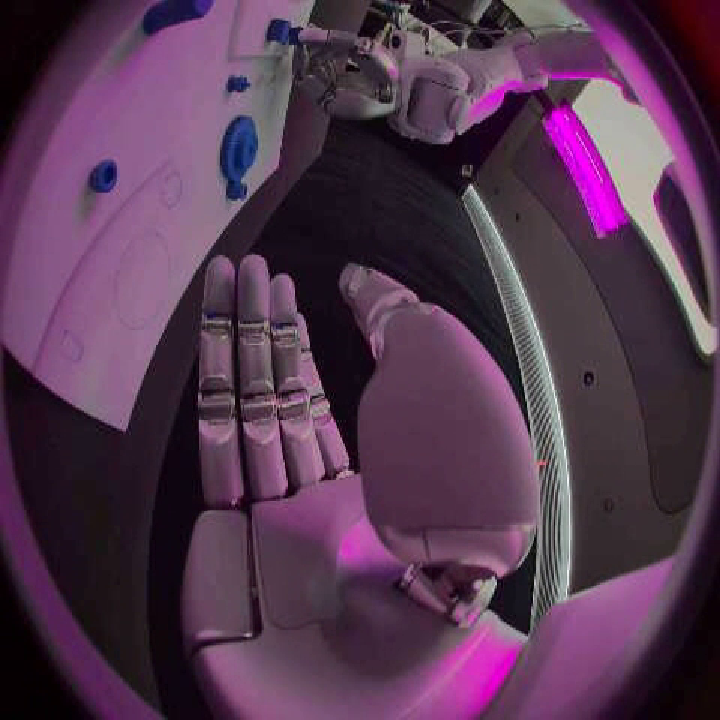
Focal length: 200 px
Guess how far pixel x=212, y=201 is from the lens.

About 15.6 centimeters.

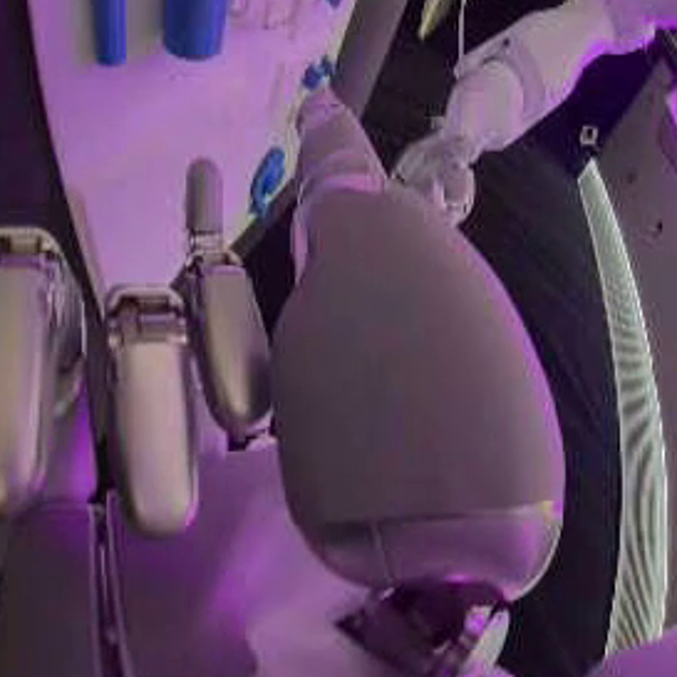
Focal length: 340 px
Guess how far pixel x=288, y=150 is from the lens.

About 37.5 centimeters.

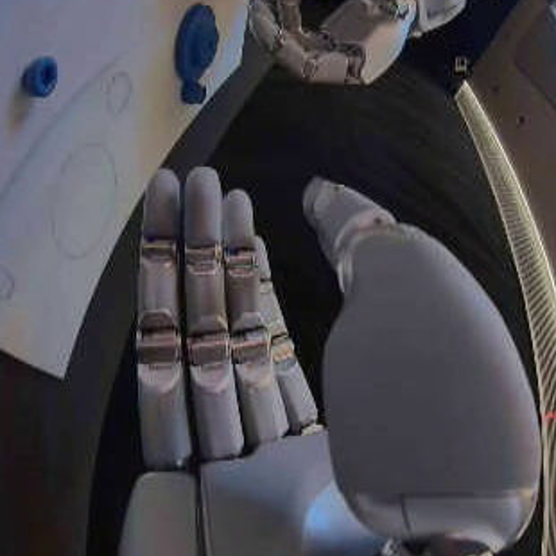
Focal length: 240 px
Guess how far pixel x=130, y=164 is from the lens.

About 17.5 centimeters.

